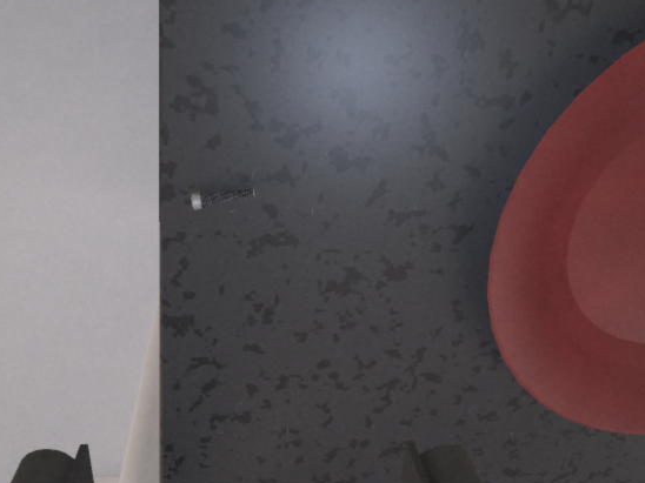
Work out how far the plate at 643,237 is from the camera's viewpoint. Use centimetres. About 34.9cm.
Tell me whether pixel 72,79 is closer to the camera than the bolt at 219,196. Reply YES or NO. NO.
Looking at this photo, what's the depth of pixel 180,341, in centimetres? About 33.2cm.
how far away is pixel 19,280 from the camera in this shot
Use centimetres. About 111.1cm.
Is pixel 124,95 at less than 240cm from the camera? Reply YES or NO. YES.
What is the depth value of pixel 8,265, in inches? About 43.1in.
